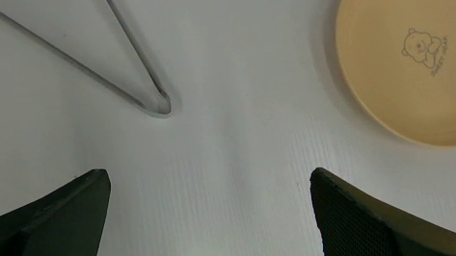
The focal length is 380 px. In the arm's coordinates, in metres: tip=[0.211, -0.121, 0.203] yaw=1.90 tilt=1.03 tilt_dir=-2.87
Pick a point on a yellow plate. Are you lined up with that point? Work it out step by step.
Yellow plate: pixel (423, 20)
Spot straight below the gripper: (188, 185)
Error right in the image ~ 0.232 m
Error up in the image ~ 0.162 m
Image right, in the arm's axes = (cos(yaw), sin(yaw)) = (cos(1.90), sin(1.90)) = (-0.323, 0.946)
Image up, in the arm's axes = (-sin(yaw), cos(yaw)) = (-0.946, -0.323)
Move = error right * image right + error up * image up = 0.232 * (-0.323, 0.946) + 0.162 * (-0.946, -0.323) = (-0.228, 0.167) m
New position = tip + move = (0.211, -0.121) + (-0.228, 0.167) = (-0.017, 0.046) m
Length of the move = sqrt((-0.228)**2 + 0.167**2) = 0.283 m
Lined up (within 0.02 m)? 0.283 >= 0.02, so no
